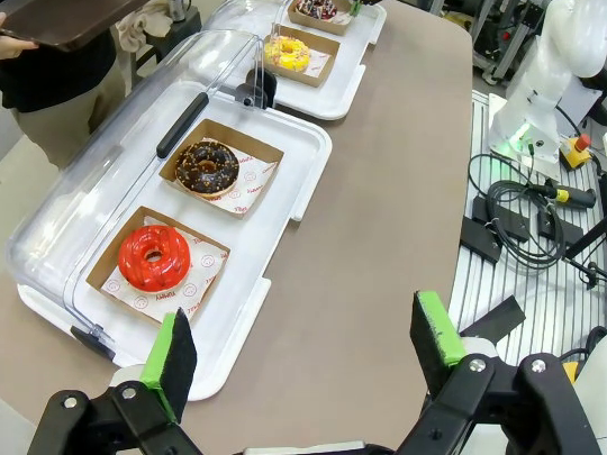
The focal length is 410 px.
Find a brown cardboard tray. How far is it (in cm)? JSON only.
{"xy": [76, 2], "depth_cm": 53.4}
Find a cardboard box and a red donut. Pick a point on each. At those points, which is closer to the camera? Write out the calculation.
Cardboard box: at (318, 44), depth ≈ 80.1 cm
Red donut: at (154, 257), depth ≈ 50.3 cm
Depths: 50.3 < 80.1
Closer to the camera: red donut
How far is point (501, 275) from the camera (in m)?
0.719
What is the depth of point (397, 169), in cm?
65.6
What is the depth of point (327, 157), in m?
0.623
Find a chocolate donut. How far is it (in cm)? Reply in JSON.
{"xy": [206, 167], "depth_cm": 58.6}
